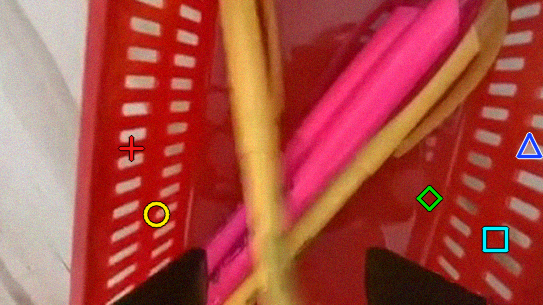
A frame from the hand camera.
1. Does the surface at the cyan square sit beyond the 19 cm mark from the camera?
no
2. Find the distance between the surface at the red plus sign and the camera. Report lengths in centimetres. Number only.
11.8
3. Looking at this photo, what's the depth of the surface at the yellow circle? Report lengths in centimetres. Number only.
13.9
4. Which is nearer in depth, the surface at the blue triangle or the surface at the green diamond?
surface at the blue triangle
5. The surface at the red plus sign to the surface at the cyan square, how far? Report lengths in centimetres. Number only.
10.0
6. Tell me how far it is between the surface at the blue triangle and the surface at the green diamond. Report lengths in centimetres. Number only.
4.3
